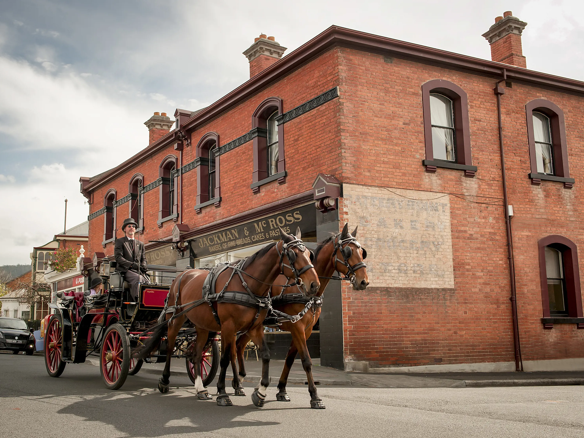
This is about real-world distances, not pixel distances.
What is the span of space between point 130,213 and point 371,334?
1498 centimetres

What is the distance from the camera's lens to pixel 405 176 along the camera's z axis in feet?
44.9

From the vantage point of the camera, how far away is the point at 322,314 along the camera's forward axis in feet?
42.2

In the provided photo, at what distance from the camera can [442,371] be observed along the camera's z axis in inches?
513

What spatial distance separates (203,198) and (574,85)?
12124mm

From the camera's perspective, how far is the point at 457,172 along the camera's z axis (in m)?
14.4

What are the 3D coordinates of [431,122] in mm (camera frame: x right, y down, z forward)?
(3672, -2541, 14541)

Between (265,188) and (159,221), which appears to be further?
(159,221)

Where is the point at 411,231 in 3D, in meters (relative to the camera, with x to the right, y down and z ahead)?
(2.92, 0.30, 13.49)

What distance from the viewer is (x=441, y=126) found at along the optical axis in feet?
48.1

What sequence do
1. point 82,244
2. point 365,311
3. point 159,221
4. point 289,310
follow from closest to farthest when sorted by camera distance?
point 289,310 < point 365,311 < point 159,221 < point 82,244

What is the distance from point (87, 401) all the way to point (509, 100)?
43.6 ft

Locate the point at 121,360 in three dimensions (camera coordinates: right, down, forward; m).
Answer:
(-2.64, 2.19, 8.65)

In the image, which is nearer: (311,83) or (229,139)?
(311,83)

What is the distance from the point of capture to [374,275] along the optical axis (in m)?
12.8

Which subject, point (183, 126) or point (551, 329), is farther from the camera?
point (183, 126)

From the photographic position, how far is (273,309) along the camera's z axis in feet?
25.1

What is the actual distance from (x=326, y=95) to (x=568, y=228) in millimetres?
8085

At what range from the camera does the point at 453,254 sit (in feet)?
45.3

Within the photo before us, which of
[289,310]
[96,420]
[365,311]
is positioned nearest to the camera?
[96,420]

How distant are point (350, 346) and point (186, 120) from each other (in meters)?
11.2

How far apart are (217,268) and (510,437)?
15.0 ft

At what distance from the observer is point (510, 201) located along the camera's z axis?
14943 mm
